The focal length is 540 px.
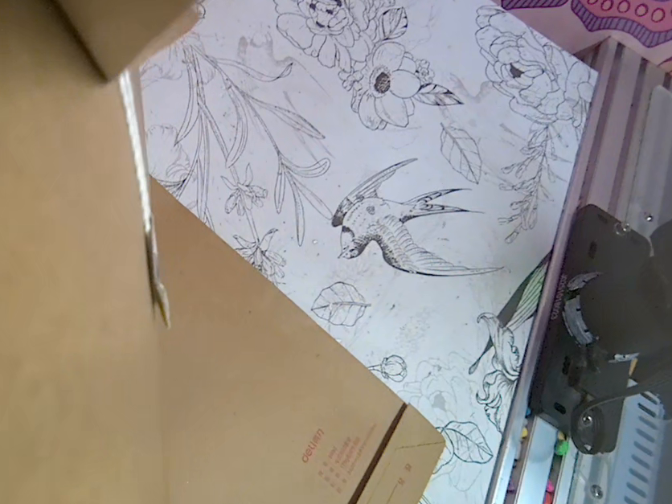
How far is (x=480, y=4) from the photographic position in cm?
63.6

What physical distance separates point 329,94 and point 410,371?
0.233 m

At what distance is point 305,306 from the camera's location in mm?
426

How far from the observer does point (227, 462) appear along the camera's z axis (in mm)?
355

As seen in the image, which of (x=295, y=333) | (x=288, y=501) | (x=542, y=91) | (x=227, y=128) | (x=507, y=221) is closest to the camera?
(x=288, y=501)

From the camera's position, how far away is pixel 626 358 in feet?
1.649

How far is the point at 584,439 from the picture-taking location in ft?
1.593

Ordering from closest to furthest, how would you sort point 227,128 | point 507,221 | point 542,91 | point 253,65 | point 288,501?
point 288,501
point 227,128
point 253,65
point 507,221
point 542,91

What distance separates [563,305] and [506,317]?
0.050 meters

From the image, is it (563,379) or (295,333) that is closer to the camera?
(295,333)

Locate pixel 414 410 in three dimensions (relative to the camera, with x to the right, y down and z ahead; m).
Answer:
(0.052, 0.111, 0.434)

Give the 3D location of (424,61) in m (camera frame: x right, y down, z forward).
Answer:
(0.072, -0.167, 0.573)

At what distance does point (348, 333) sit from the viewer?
437 millimetres

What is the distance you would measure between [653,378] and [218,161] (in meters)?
0.365

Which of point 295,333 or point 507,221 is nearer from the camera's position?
point 295,333

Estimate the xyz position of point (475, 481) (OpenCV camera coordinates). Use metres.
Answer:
(0.096, 0.161, 0.446)

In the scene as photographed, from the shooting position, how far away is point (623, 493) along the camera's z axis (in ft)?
1.648

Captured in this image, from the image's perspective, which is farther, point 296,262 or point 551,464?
point 551,464

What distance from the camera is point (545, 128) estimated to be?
2.017 feet

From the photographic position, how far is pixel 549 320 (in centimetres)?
53.3

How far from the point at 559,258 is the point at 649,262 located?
0.100m

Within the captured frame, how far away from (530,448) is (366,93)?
1.004ft
